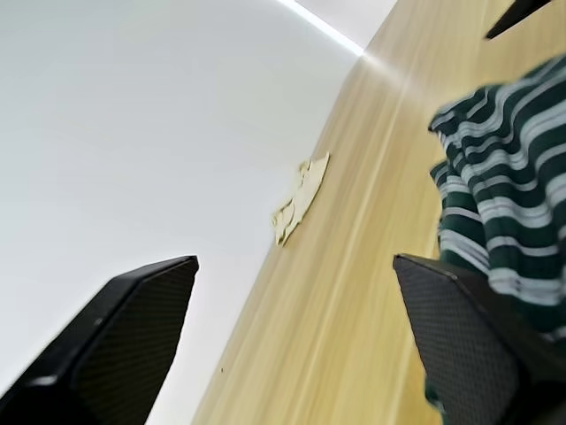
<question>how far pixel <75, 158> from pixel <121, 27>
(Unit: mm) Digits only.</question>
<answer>342</answer>
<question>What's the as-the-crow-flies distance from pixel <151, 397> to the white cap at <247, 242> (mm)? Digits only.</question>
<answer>no white cap in this image</answer>
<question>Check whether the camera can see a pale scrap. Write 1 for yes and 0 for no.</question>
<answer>1</answer>
